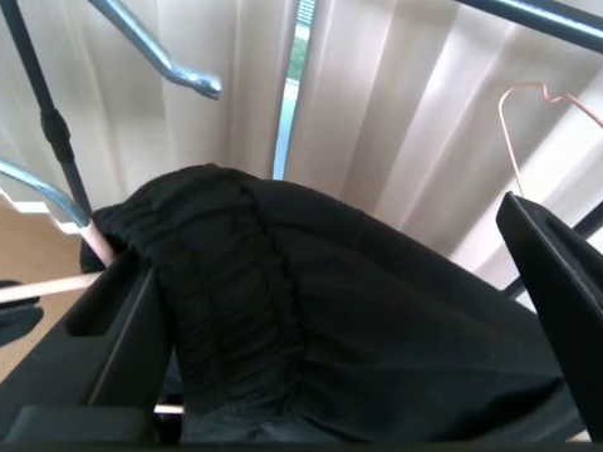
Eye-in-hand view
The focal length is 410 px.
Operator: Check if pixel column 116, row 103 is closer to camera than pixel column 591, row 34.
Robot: no
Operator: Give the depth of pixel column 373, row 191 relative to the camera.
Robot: The camera is 79.1 cm from pixel column 373, row 191.
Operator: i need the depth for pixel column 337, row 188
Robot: Maybe 87.2 cm.
